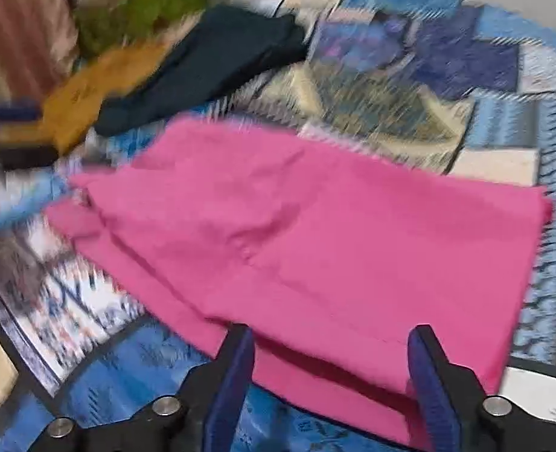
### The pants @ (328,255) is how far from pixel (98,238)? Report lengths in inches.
6.0 inches

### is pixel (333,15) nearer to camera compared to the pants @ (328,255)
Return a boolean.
False

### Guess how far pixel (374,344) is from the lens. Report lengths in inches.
6.1 inches

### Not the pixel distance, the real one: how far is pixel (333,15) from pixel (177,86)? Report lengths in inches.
15.2 inches

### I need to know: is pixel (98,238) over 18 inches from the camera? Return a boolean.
False

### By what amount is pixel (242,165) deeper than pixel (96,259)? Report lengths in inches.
4.1 inches

